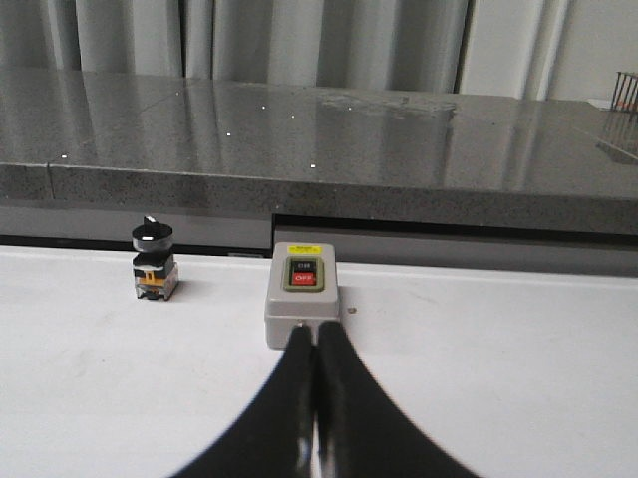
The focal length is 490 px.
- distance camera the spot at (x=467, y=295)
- 48.2 cm.
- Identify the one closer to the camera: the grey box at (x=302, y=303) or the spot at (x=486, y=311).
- The grey box at (x=302, y=303).
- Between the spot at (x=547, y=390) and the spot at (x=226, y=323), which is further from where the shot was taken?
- The spot at (x=226, y=323).
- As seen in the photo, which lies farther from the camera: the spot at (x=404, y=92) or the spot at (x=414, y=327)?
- The spot at (x=404, y=92).
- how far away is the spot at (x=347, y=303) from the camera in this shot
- 46.0 cm.
